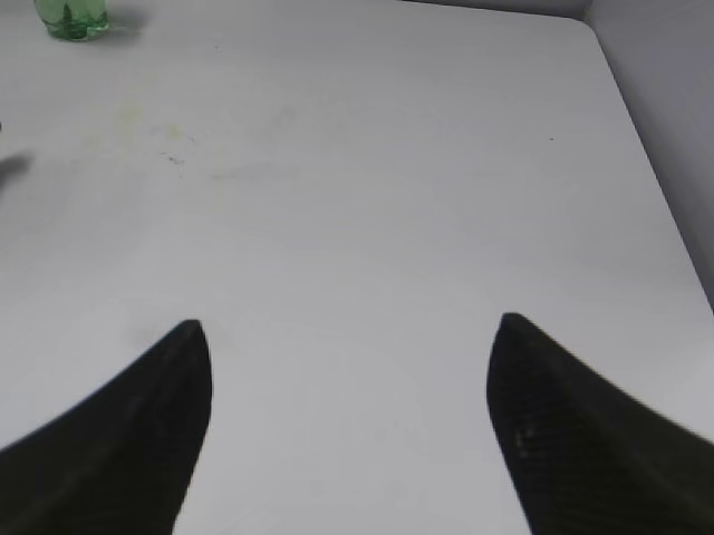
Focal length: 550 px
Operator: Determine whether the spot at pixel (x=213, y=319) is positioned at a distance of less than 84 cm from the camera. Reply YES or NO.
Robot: YES.
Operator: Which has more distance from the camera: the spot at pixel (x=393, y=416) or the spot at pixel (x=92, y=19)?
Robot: The spot at pixel (x=92, y=19).
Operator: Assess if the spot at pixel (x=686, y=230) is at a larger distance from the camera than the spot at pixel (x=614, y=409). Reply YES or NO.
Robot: YES.
